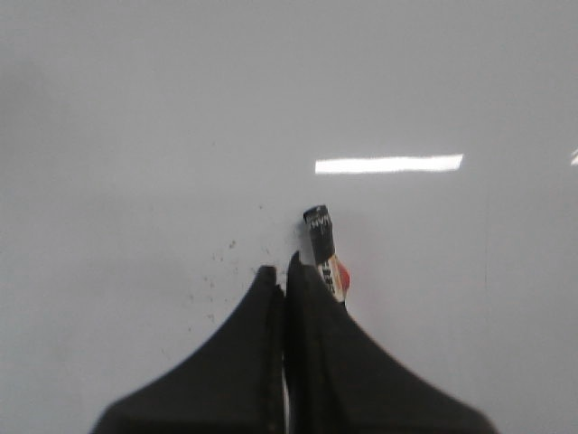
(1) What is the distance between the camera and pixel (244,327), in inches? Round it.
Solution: It's roughly 3 in from the lens.
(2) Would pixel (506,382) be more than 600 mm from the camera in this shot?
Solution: No.
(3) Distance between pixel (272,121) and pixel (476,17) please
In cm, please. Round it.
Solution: 19 cm or so.
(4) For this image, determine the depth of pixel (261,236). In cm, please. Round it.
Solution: 38 cm or so.
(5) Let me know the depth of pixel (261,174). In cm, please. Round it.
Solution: The depth is 38 cm.
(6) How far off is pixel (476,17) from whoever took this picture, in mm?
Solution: I'd say 377 mm.
